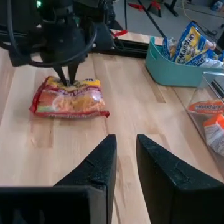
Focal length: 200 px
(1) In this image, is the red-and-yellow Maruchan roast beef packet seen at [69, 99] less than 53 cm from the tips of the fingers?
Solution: Yes
